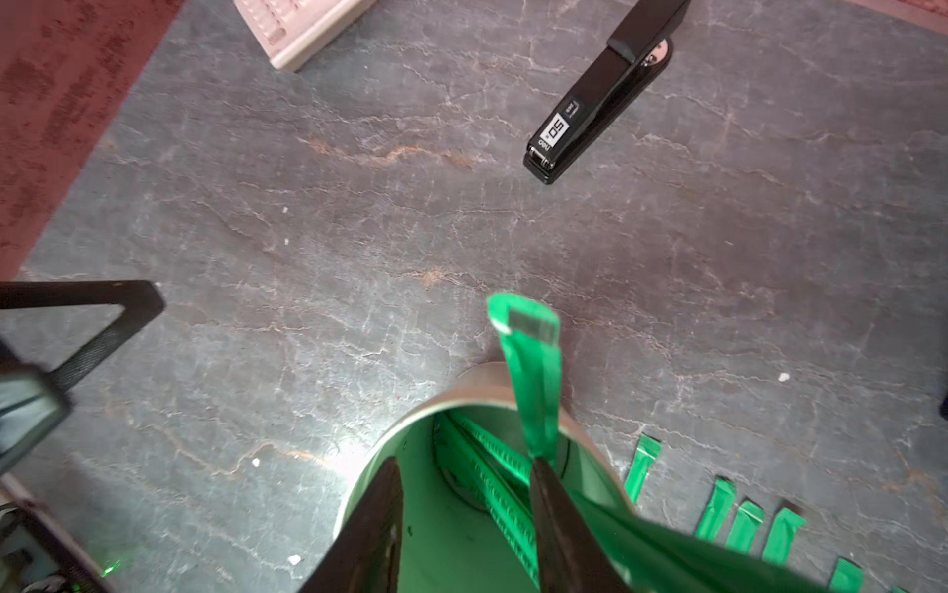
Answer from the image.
Query: How far off is the black stapler at (633, 58) from whoever took this picture?
[A] 0.345 m
[B] 0.510 m
[C] 0.157 m
[D] 0.233 m
Result: [D] 0.233 m
Query: How far sideways must you move the gripper to be aligned with the black stapler at (633, 58)?
[A] 0.114 m to the right
[B] 0.114 m to the left
Result: [A] 0.114 m to the right
